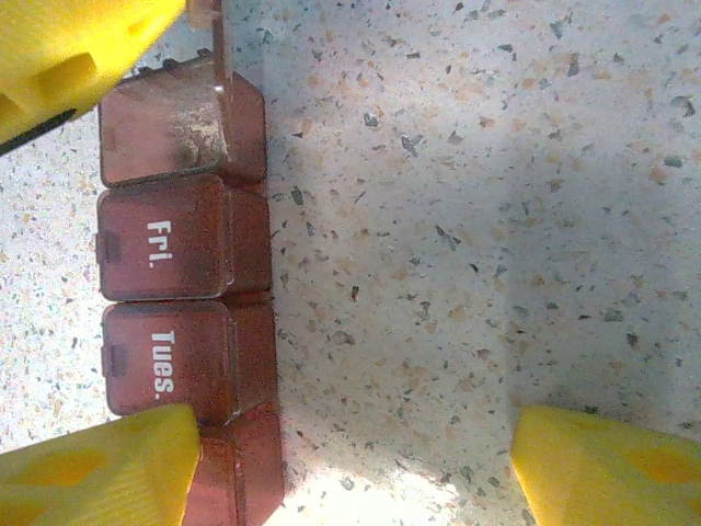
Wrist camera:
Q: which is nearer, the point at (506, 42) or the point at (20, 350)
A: point at (506, 42)
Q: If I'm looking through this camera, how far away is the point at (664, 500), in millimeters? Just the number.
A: 56
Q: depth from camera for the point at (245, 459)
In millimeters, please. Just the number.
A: 99
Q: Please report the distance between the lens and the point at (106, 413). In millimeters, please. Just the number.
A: 139
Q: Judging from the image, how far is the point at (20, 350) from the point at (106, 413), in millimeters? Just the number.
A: 48
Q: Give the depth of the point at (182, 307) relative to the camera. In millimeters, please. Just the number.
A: 100
